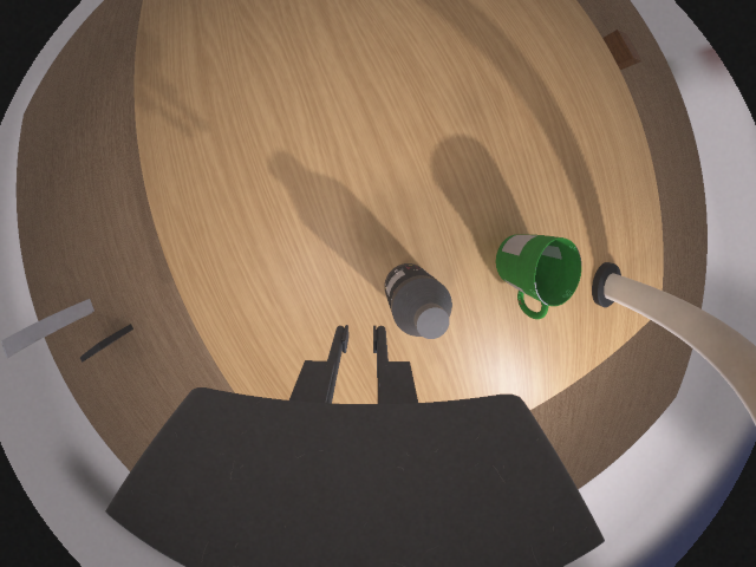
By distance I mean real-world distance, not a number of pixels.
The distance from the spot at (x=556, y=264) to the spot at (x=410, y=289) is 23 cm.
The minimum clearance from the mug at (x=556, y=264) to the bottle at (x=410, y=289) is 10 cm.
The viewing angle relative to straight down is 14 degrees.
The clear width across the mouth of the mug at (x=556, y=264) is 8 cm.
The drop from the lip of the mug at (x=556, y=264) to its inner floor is 9 cm.
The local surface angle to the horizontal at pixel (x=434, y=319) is 0 degrees.
